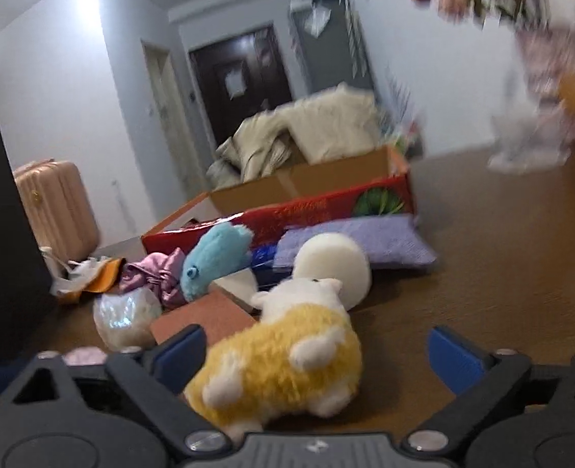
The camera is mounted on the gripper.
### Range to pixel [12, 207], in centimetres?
50.1cm.

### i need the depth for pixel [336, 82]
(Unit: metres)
It's roughly 2.976m from the lens.

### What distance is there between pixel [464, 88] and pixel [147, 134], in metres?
About 2.674m.

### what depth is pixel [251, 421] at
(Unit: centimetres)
Looks like 18.1cm.

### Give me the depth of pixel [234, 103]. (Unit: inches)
About 185.8in from the camera.

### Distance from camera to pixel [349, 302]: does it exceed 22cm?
yes

